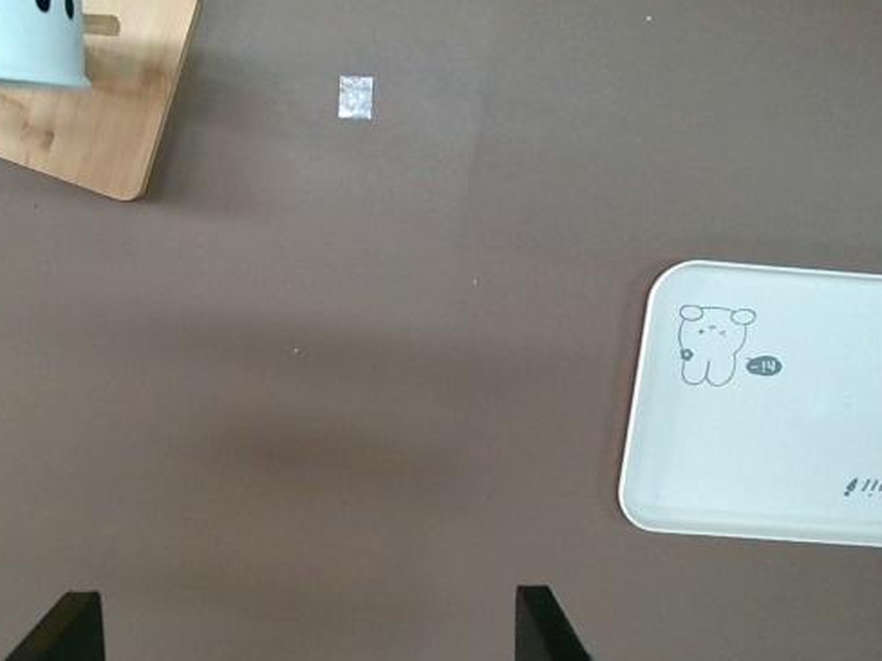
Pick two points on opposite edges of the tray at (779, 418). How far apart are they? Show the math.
Actual span ≈ 22.1 cm
Edge pixels: (773, 539), (792, 269)
Span in pixels = √((792 − 773)² + (539 − 269)²) = 271 px
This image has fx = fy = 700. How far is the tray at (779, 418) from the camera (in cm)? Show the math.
Distance from the camera = focal length × actual span ÷ span in pixels = 700 × 22.1 ÷ 271 = 57.1 cm
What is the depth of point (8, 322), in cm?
54.0
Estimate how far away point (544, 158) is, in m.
0.517
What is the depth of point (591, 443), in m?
0.559
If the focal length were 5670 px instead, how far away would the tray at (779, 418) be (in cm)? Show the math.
Distance from the camera = focal length × actual span ÷ span in pixels = 5670 × 22.1 ÷ 271 = 462.4 cm
